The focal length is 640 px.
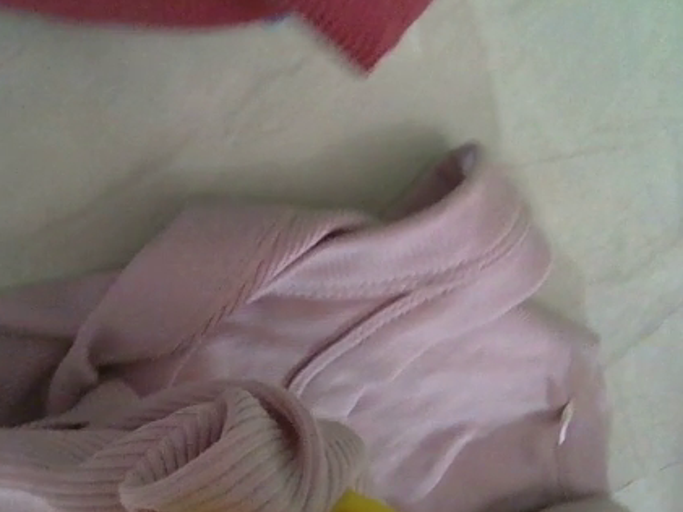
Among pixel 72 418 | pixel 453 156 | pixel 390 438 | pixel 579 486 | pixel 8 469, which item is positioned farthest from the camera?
pixel 579 486

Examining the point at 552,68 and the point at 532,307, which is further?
the point at 532,307

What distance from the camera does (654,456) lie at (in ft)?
0.962

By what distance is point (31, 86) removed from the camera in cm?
14.3

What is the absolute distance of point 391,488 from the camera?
0.746ft

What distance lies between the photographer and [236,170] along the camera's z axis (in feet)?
0.556

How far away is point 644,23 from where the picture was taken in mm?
203

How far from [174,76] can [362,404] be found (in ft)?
0.372

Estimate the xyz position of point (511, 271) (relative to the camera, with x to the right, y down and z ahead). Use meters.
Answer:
(0.052, 0.005, 0.198)

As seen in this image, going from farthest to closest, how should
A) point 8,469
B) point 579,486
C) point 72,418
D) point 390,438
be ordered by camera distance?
point 579,486 → point 390,438 → point 72,418 → point 8,469

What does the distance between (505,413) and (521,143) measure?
9.9cm

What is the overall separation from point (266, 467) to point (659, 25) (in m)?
0.194

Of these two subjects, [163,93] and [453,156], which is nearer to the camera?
[163,93]

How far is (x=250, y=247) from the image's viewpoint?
0.156m

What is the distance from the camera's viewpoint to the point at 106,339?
154mm

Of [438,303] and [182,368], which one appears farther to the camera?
[438,303]

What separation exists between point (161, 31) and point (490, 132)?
0.100m

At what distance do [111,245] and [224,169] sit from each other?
0.036 m

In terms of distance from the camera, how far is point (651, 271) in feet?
0.806

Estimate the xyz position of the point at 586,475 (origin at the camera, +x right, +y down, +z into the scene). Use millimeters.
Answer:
(102, 92, 270)

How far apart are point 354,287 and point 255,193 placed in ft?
0.122

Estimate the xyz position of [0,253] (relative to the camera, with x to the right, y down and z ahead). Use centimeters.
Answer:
(-8.5, -0.1, 15.3)

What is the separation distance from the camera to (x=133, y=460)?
89mm
